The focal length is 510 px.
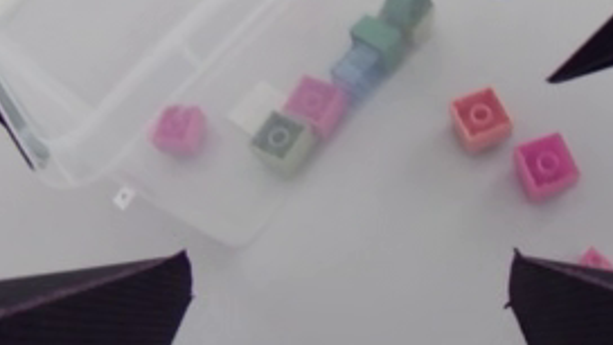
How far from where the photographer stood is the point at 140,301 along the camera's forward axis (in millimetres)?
85

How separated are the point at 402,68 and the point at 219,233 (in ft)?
0.576

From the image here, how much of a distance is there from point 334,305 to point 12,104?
0.209 meters

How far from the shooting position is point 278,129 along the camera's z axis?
1.109 feet

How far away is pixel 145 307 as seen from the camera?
0.086m

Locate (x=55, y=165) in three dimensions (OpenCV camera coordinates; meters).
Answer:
(-0.094, -0.001, 0.176)

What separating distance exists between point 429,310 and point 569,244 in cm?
9.3

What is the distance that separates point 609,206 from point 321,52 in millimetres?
240

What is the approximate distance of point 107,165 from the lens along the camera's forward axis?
18.3 centimetres

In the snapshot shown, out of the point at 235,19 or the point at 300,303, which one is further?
the point at 300,303

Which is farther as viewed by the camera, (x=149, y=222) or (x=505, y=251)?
(x=149, y=222)

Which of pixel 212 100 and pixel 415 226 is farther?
pixel 212 100

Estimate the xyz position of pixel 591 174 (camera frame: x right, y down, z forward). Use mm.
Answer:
(180, 4, 289)

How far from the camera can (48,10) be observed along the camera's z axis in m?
0.298

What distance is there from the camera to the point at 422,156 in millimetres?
328

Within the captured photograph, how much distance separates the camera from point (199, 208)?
1.168ft

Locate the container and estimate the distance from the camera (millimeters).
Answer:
(80, 19), 317 millimeters

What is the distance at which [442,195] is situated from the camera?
0.313 metres
